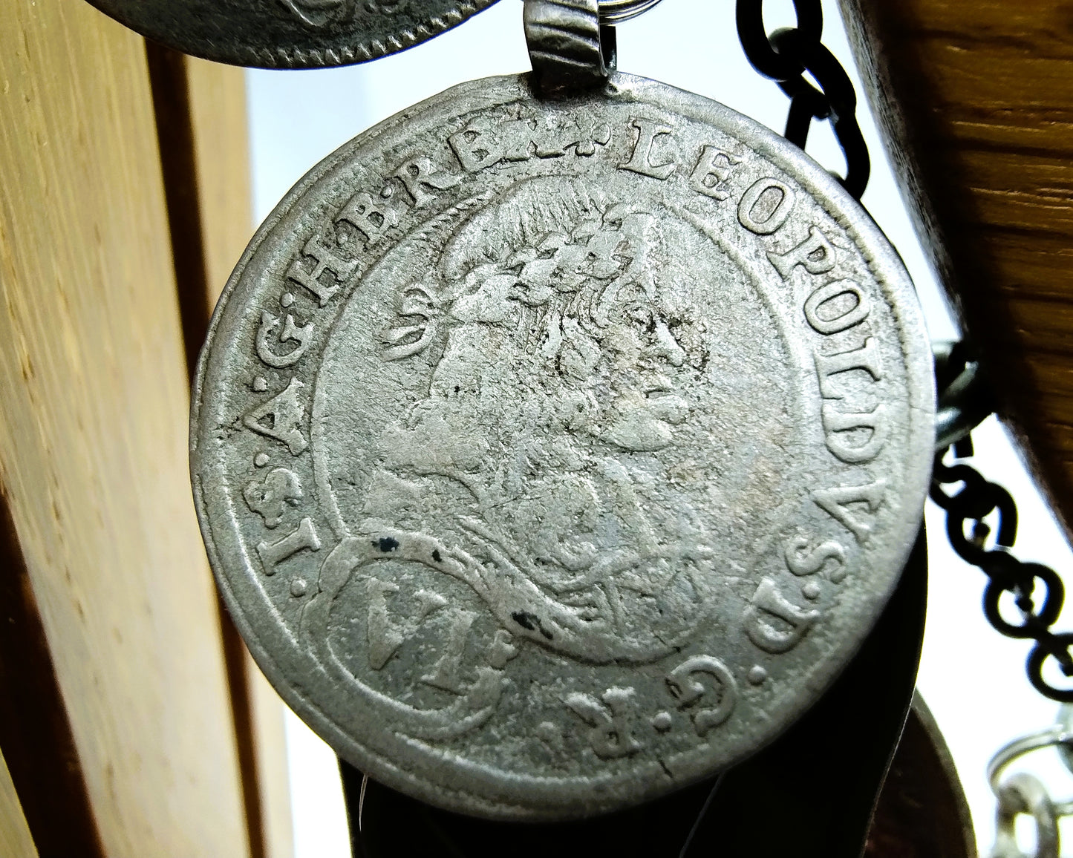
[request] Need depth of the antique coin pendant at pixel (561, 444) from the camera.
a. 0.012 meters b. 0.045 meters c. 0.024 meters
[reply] b
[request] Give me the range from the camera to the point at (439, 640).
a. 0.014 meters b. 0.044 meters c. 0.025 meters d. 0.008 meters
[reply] b
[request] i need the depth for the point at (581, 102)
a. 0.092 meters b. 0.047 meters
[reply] b
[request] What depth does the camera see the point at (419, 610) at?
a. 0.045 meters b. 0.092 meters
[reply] a
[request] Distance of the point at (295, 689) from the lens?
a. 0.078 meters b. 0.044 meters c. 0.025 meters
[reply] b
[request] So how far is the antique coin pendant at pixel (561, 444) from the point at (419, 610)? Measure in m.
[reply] 0.007 meters
